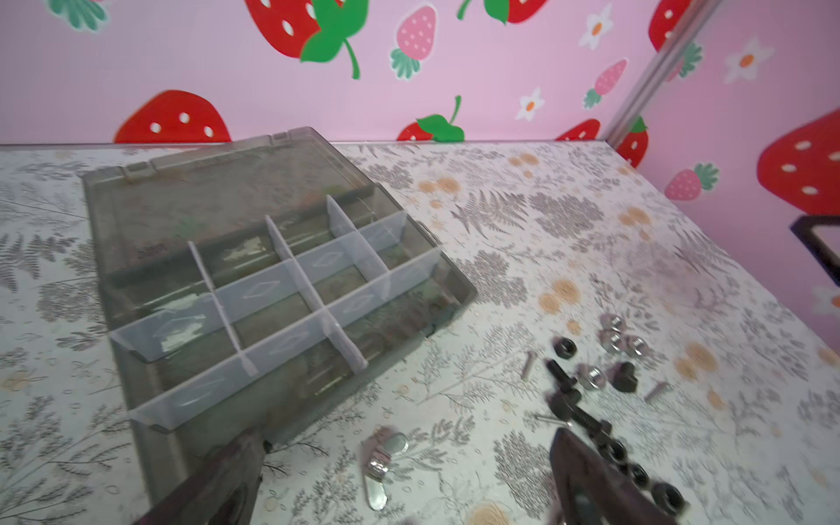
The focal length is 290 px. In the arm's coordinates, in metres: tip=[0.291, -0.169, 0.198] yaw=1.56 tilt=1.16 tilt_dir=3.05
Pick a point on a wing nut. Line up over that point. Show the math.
Wing nut: at (382, 460)
Going straight down, the gripper lands at: (373, 490)
Error right in the image ≈ 0.006 m
Error up in the image ≈ 0.020 m
Image right, in the arm's axes = (cos(yaw), sin(yaw)) = (cos(1.56), sin(1.56)) = (0.011, 1.000)
Image up, in the arm's axes = (-sin(yaw), cos(yaw)) = (-1.000, 0.011)
Move = error right · image right + error up · image up = 0.006 · (0.011, 1.000) + 0.020 · (-1.000, 0.011) = (-0.020, 0.006) m
Goal = tip + move = (0.291, -0.169) + (-0.020, 0.006) = (0.271, -0.163) m
Length of the move = √((-0.020)² + 0.006²) = 0.021 m
Already lined up (within 0.02 m)? 0.021 ≥ 0.02, so no
